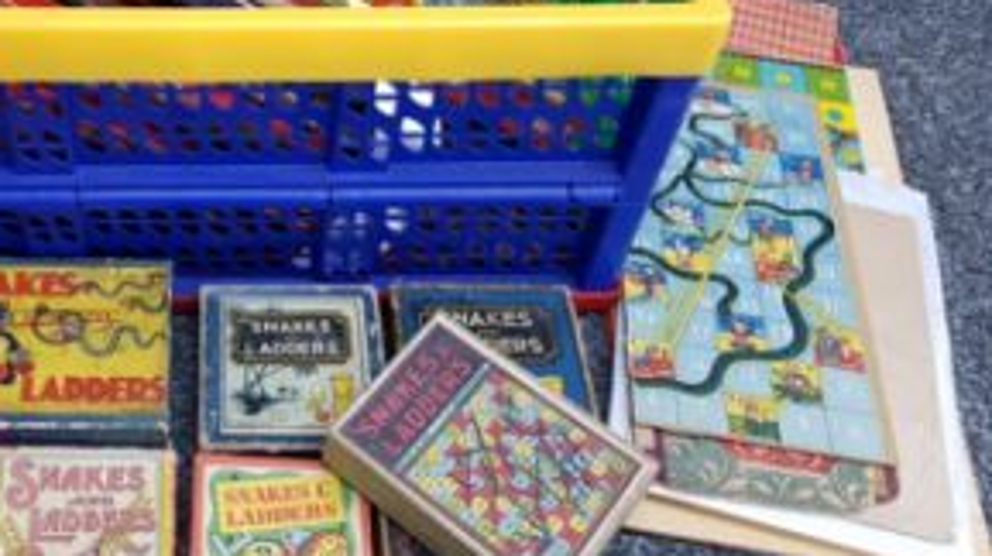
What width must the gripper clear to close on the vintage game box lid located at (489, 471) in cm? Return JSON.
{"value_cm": 8.9}
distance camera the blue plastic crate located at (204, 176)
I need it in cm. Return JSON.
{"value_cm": 103.9}
